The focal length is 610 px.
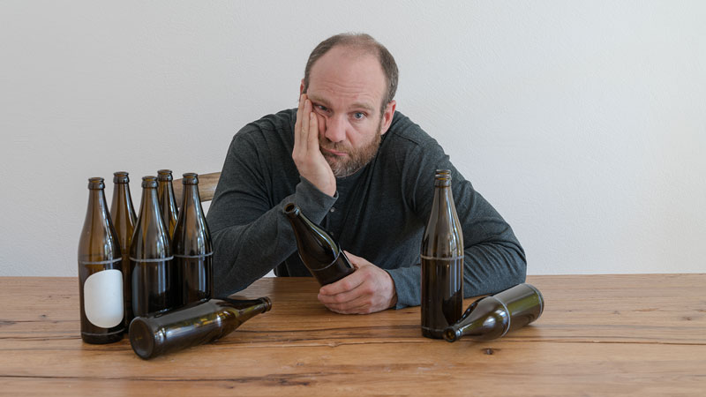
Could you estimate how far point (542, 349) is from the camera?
0.96 metres

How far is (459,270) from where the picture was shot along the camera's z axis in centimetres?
101

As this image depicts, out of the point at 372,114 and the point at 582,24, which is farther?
the point at 582,24

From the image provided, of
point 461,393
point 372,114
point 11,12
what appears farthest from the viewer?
point 11,12

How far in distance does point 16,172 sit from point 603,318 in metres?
2.10

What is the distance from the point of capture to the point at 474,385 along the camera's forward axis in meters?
0.83

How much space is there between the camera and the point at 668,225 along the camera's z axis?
8.16ft

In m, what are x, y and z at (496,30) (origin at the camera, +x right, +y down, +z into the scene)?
(0.54, -0.63, 2.31)

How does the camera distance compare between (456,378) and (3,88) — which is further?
(3,88)

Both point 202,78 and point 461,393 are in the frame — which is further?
point 202,78

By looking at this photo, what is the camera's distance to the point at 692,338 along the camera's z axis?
1009 millimetres

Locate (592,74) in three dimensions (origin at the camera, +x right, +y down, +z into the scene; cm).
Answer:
(92, -48, 235)

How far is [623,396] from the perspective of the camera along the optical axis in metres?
0.80

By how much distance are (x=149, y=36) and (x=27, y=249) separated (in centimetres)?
94

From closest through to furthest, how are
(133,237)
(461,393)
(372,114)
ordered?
(461,393), (133,237), (372,114)

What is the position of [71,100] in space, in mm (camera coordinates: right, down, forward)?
(-1039, -363, 2262)

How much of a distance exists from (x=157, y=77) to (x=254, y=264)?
1260mm

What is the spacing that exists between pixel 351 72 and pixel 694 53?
1625mm

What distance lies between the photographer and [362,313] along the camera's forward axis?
1143 millimetres

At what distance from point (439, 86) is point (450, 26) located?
0.23 m

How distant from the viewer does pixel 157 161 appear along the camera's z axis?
231cm

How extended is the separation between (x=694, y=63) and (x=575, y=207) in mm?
709

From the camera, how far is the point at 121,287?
3.14 feet
